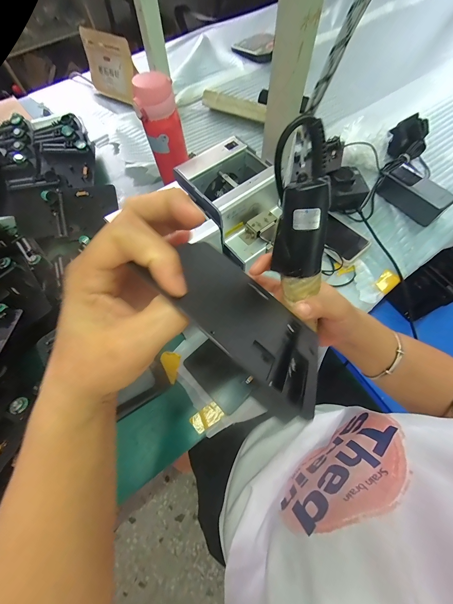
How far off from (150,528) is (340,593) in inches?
40.40

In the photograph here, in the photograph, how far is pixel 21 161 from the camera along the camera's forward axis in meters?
0.529

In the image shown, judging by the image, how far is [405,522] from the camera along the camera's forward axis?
168mm

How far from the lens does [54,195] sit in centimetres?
50.6

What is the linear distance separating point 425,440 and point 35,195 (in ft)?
2.393

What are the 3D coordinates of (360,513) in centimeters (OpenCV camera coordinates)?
(9.8, 15.4, 18.2)

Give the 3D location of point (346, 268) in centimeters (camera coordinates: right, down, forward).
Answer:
(22.4, -6.2, 46.5)

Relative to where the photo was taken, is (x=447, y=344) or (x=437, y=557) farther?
(x=447, y=344)

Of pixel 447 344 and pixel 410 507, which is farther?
pixel 447 344

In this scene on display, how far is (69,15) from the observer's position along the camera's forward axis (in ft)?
4.598

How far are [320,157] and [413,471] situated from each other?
0.256 metres

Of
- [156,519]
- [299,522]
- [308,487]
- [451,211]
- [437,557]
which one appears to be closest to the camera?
[437,557]

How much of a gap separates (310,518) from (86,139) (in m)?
0.799

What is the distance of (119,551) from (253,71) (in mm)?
1629

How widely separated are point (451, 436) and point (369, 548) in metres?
0.122

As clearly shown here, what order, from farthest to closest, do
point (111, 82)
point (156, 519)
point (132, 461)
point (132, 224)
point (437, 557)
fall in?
1. point (156, 519)
2. point (111, 82)
3. point (132, 461)
4. point (437, 557)
5. point (132, 224)

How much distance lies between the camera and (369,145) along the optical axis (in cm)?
54.4

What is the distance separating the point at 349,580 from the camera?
0.522 feet

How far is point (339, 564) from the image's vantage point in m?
0.168

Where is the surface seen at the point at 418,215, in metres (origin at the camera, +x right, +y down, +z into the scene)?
(0.384, -0.172, 0.499)

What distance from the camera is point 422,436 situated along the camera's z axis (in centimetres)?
21.8

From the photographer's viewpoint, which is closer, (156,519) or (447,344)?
(447,344)

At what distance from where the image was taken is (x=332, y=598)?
159 mm
